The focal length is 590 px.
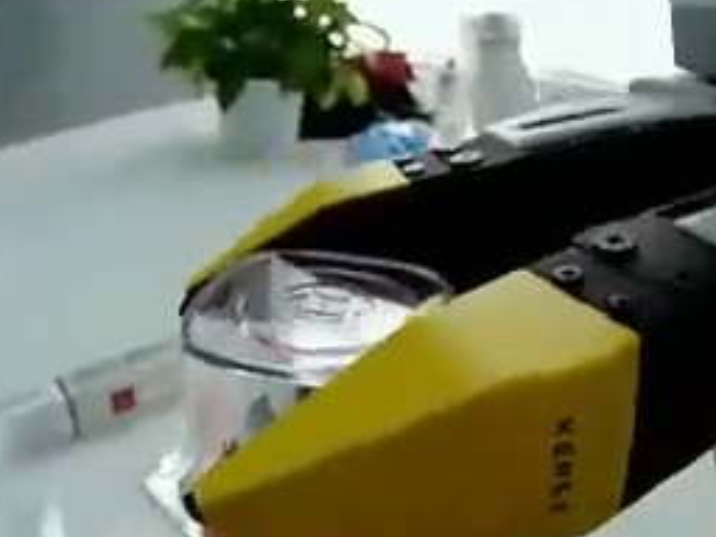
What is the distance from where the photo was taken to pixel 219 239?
58.5 cm

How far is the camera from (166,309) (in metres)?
0.436

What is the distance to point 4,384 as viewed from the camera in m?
0.324

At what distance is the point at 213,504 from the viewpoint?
61 mm

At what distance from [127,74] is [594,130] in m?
2.688

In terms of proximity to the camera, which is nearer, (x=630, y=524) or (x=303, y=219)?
(x=303, y=219)

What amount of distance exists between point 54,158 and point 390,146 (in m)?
0.596

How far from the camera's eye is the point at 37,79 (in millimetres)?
2504

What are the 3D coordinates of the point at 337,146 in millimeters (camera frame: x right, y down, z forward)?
(-34, -218, 1052)

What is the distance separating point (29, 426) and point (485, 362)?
287 millimetres

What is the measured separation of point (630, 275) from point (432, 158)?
0.061 m

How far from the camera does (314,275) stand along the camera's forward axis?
9.4 cm

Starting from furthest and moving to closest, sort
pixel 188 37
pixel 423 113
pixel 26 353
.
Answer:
1. pixel 423 113
2. pixel 188 37
3. pixel 26 353

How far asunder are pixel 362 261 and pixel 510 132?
0.157ft

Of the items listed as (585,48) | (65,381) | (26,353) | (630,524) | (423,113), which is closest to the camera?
(630,524)

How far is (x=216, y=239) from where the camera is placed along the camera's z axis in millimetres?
584

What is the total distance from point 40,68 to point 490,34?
2.456 m

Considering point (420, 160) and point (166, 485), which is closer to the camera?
point (420, 160)

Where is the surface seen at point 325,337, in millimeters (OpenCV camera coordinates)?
(-4, 9, 79)

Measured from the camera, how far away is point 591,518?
64 mm

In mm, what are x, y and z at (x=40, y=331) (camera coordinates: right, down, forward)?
(-232, 43, 390)

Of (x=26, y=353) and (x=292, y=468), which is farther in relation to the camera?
(x=26, y=353)

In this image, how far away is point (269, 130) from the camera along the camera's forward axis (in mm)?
931
